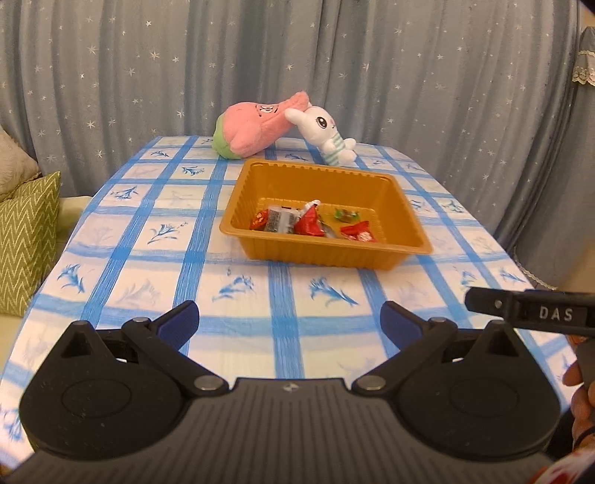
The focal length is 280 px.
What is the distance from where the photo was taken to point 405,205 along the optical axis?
1.330 feet

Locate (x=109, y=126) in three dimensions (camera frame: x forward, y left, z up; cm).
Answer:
(74.4, 61.1, 37.3)

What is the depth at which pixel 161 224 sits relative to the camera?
0.41 metres

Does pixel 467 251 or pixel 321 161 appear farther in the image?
pixel 321 161

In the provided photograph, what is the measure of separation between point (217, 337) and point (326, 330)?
4.67 inches

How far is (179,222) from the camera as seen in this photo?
422mm

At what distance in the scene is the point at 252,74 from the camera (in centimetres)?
78.8

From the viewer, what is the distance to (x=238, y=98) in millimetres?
809

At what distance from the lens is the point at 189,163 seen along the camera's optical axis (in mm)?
602

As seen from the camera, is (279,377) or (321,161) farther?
(321,161)

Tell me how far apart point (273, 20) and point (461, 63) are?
0.66 metres

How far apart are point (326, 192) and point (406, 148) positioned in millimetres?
627

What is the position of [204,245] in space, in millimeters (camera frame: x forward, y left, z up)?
(385, 122, -14)

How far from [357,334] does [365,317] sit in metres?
0.03

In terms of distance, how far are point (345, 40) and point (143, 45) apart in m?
0.62

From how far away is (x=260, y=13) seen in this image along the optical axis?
64.9cm

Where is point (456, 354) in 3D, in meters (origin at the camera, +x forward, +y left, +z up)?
(0.078, -0.059, -0.042)

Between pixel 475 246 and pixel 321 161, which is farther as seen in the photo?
pixel 321 161

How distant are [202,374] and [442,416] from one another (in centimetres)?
5.9

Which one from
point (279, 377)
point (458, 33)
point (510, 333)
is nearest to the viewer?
point (510, 333)

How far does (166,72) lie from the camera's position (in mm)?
674

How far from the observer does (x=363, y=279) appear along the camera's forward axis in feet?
1.19

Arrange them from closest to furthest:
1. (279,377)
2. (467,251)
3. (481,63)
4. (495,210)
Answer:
1. (279,377)
2. (467,251)
3. (481,63)
4. (495,210)
